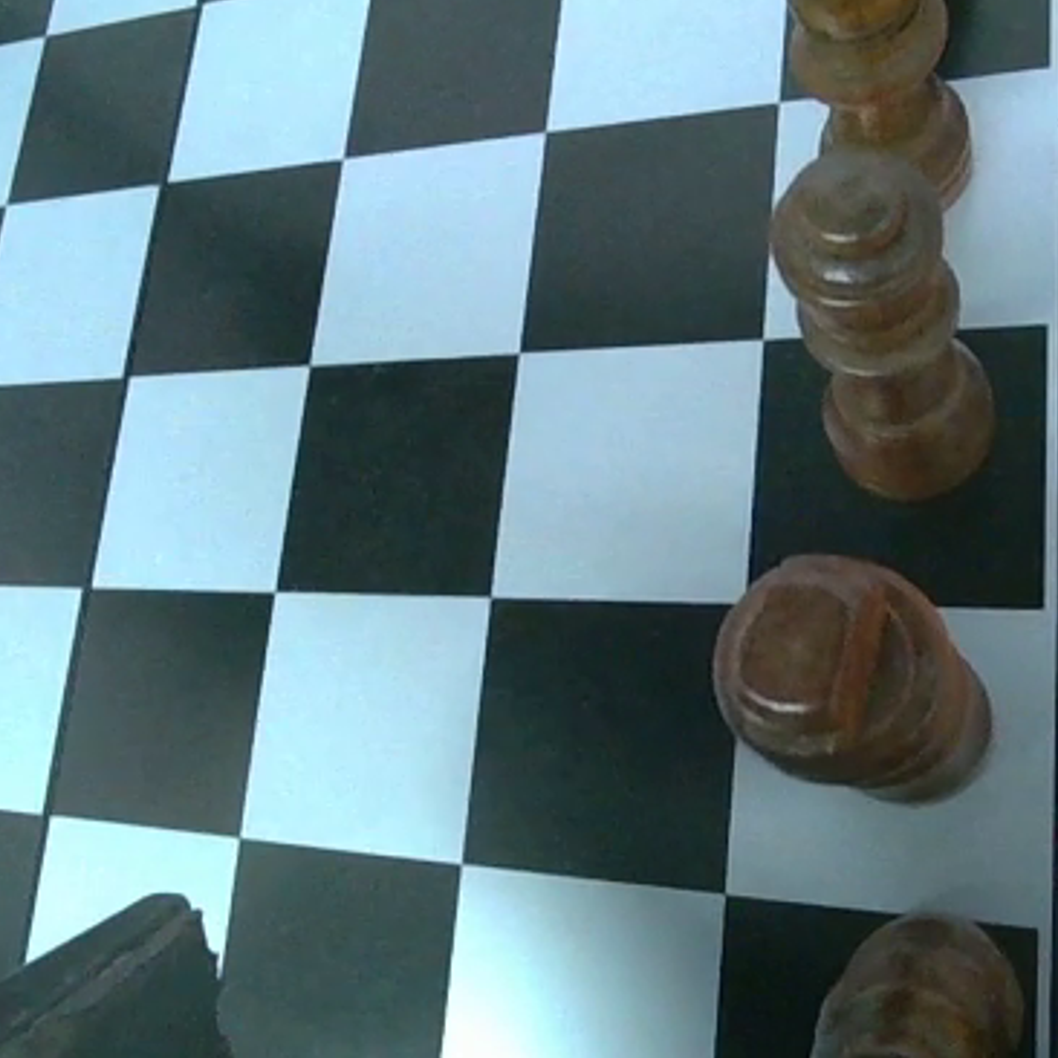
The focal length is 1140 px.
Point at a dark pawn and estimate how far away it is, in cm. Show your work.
Location: (845, 680)
Edges: (830, 781), (884, 567)
Size in the image = √((884 - 830)² + (781 - 567)²) = 221 px
Physical size ≈ 1.4 cm
Depth = focal length × physical size / size in the image = 1140 × 1.4 / 221 = 7.2 cm
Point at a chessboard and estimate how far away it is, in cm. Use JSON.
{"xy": [267, 383], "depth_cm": 15.7}
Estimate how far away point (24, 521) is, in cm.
16.6
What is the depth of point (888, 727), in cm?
7.3
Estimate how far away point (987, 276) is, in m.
0.126
